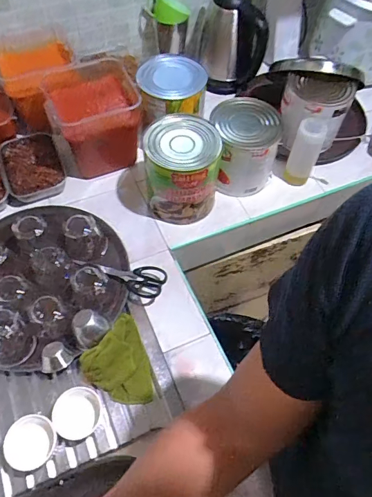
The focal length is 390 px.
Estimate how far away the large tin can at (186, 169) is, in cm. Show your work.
Endpoints: (181, 114), (181, 224)
Actual span ~ 23.3 cm
Span in pixels = 224 - 114 = 110 px
Depth = focal length * actual span / span in pixels = 390 * 23.3 / 110 = 82.6 cm
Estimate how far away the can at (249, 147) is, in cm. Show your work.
Endpoints: (245, 97), (245, 196)
Actual span ~ 22.3 cm
Span in pixels = 196 - 97 = 99 px
Depth = focal length * actual span / span in pixels = 390 * 22.3 / 99 = 87.8 cm
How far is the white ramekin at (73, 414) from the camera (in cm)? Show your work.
Endpoints: (76, 386), (76, 441)
Actual span ~ 9.2 cm
Span in pixels = 441 - 386 = 55 px
Depth = focal length * actual span / span in pixels = 390 * 9.2 / 55 = 65.2 cm
